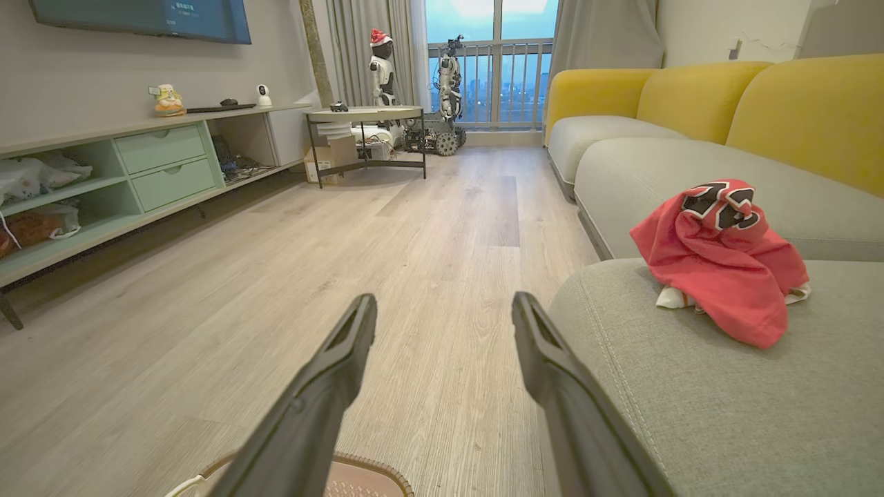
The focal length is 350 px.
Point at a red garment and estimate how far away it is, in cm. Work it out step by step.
Pixel: (713, 250)
Edges: (678, 195), (778, 338)
Apparent span = √((778 − 678)² + (338 − 195)²) = 174 px
Physical span ≈ 16.3 cm
Depth = focal length × physical span / apparent span = 350 × 16.3 / 174 = 32.8 cm
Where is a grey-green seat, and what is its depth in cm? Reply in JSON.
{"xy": [756, 422], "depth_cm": 25.8}
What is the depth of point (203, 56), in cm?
199.3
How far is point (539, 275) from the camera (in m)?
1.194
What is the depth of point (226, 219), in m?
1.866
